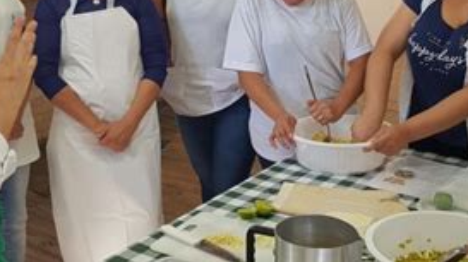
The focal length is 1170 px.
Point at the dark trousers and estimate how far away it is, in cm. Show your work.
Location: (218, 148)
Opposite edges: (215, 196), (222, 110)
Size in the image = √((222 - 215)² + (196 - 110)²) = 86 px
Real size ≈ 31.2 cm
Depth = focal length · real size / size in the image = 1170 · 31.2 / 86 = 424.5 cm
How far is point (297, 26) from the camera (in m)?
3.821
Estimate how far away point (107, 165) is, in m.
4.000
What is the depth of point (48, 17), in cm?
391.4
